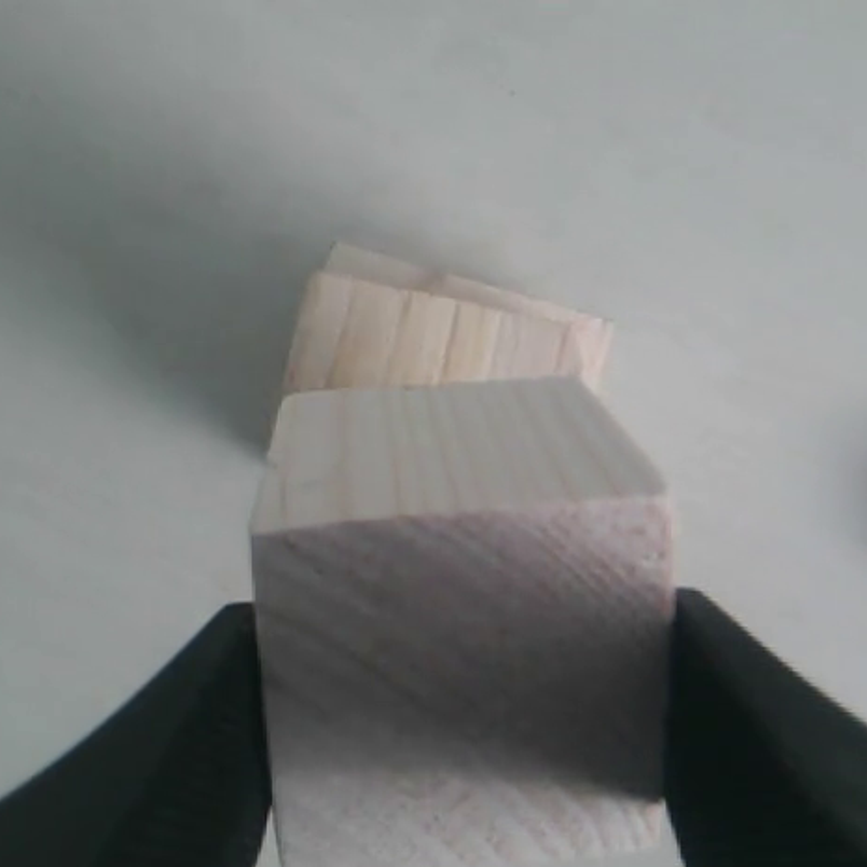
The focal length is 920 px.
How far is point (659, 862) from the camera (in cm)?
6.3
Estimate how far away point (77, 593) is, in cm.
33.8
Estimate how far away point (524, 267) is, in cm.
32.2
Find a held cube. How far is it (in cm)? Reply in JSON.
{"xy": [465, 627], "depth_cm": 10.5}
